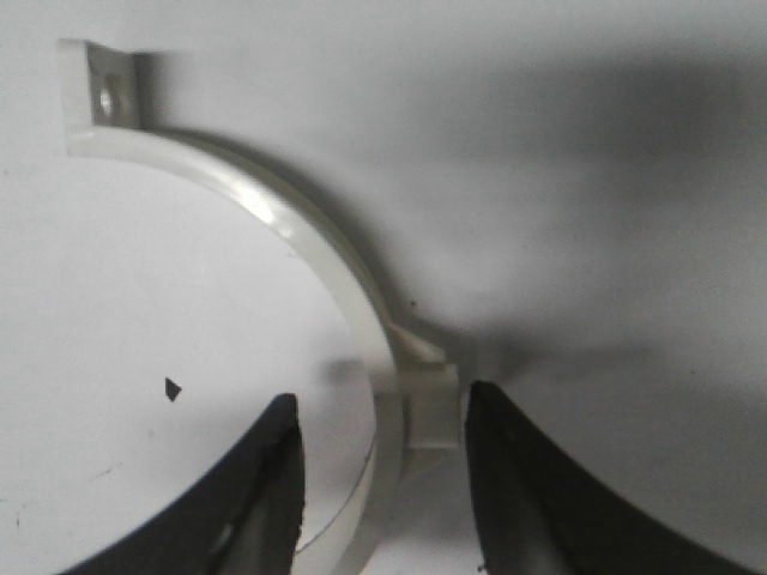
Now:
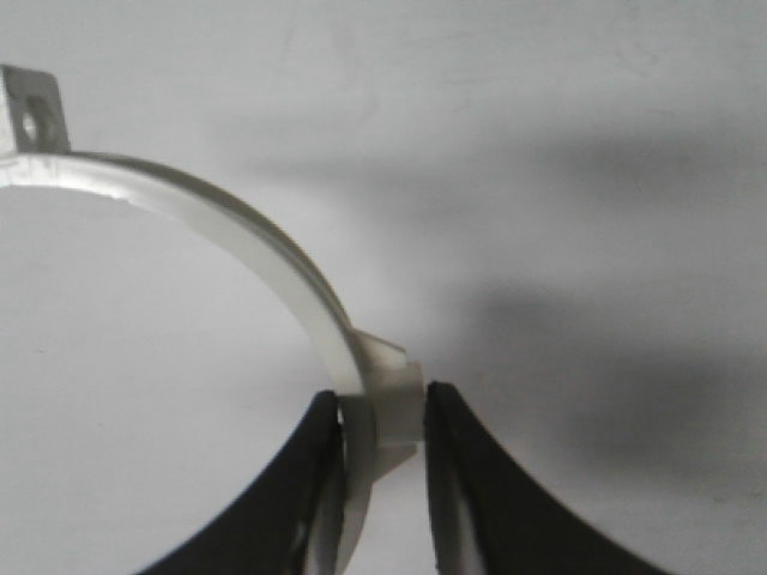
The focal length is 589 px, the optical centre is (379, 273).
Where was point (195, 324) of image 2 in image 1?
out of view
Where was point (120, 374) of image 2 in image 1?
out of view
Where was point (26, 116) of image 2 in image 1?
moved
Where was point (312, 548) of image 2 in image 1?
on the gripper
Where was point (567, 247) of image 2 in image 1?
out of view
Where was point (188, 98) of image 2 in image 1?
out of view
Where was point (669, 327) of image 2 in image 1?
out of view
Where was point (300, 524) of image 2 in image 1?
on the gripper
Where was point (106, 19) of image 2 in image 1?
out of view
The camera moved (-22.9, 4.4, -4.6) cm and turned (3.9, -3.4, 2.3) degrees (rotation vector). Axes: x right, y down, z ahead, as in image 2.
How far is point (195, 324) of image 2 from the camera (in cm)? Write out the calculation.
Same point in image 1: out of view, so can't triangulate
Depth by eye ≈ 21.2 cm
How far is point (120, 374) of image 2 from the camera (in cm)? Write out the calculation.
Same point in image 1: out of view, so can't triangulate
Depth by eye ≈ 21.6 cm
